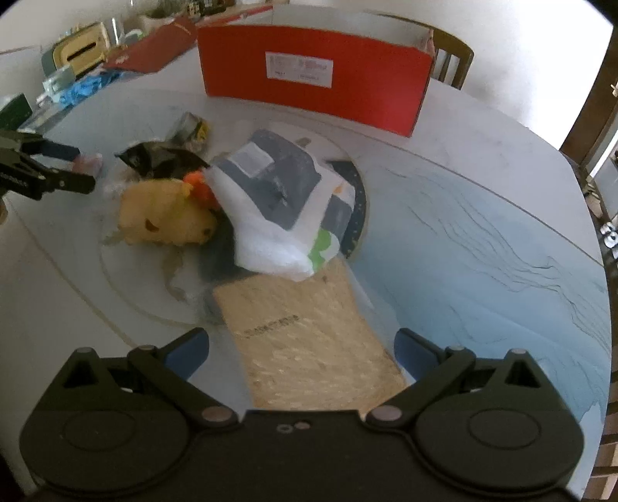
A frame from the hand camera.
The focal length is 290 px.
How far away from the viewer does the yellow toy at (166,218) sit in mm? Use a full sentence.

The yellow toy at (166,218) is at a depth of 166 mm.

Which object has the greater depth, the red box at (313,73) or point (258,395)? Use a full sentence.

In this photo, of the red box at (313,73) and point (258,395), the more distant one is the red box at (313,73).

depth from camera for the white bag at (282,208)
I need it in mm. Answer in a sentence.

The camera's distance to the white bag at (282,208) comes out to 141 mm.

What is the distance between the camera and point (469,251) in mm? Tell me briefly.

Looking through the camera, point (469,251) is about 208 mm away.

